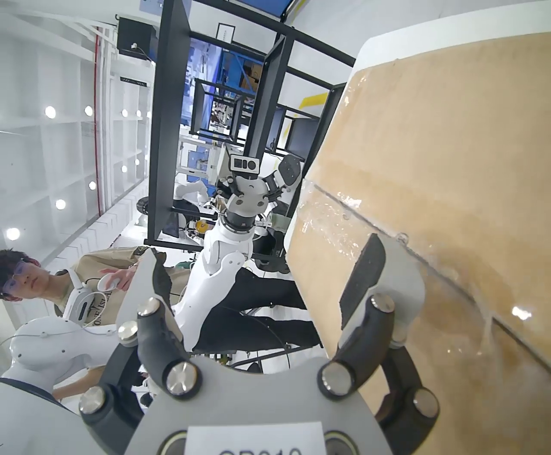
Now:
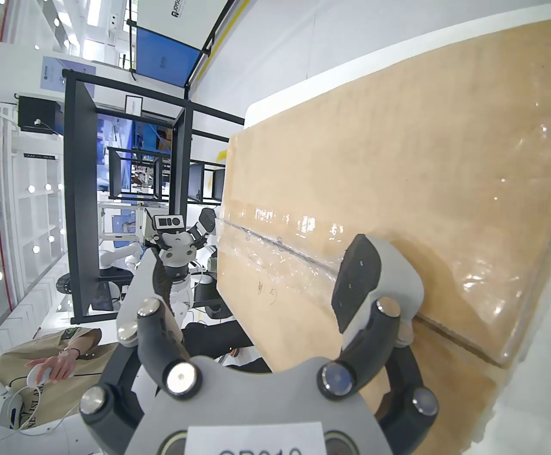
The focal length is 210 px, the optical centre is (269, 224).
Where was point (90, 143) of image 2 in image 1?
[180, 72]
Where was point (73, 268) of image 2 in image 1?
[152, 193]
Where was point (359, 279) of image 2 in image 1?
on the gripper
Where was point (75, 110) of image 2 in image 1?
[169, 31]
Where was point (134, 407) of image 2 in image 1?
on the gripper
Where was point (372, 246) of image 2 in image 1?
moved
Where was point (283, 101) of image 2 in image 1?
[420, 41]
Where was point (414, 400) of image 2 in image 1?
on the gripper
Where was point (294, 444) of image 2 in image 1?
on the gripper
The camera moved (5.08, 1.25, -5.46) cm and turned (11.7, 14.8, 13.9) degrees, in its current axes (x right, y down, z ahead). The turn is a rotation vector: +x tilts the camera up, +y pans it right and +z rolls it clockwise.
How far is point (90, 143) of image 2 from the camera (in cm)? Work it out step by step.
In image 1: (180, 72)
Lens distortion: too large to triangulate
Depth by eye ≈ 72.7 cm
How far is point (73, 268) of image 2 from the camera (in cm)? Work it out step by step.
In image 1: (152, 193)
Lens distortion: too large to triangulate
Depth by eye ≈ 63.0 cm
